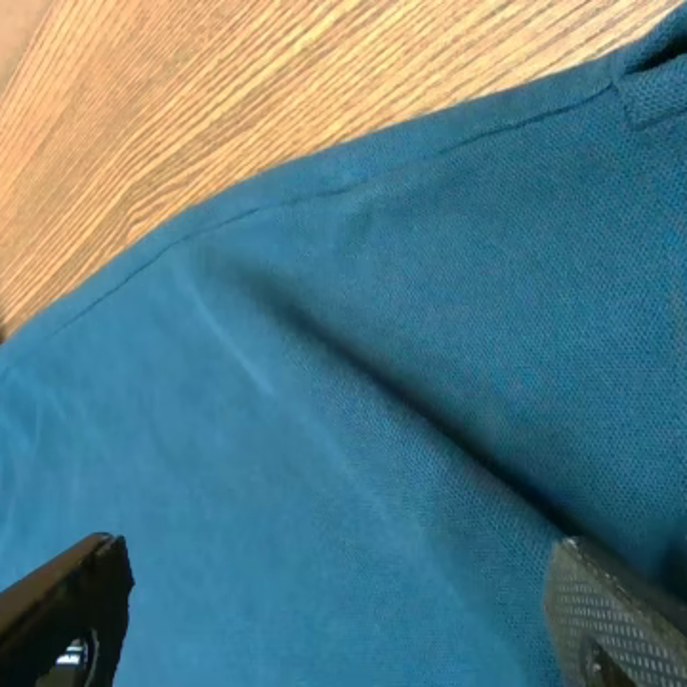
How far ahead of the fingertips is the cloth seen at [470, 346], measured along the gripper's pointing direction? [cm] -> 8.3
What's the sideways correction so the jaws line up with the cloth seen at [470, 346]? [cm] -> right 3.7
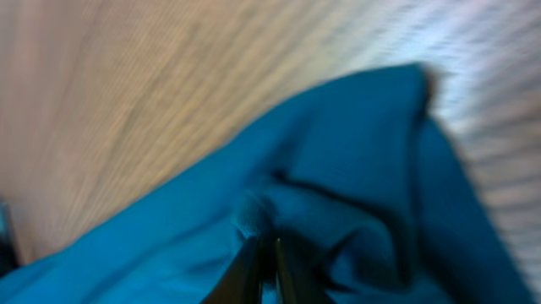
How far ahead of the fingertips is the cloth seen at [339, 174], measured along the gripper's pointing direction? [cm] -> 3.3
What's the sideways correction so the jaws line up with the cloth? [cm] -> right 3.1
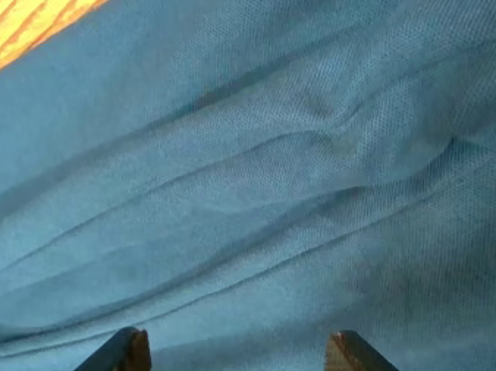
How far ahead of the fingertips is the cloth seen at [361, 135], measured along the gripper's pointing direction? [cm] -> 6.7
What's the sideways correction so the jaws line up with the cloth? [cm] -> right 3.8
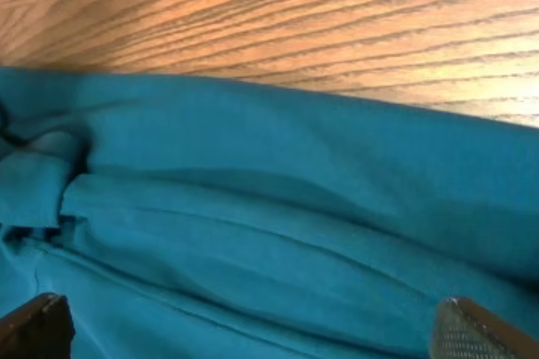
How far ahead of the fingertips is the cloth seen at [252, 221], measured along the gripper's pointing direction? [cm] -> 14.6
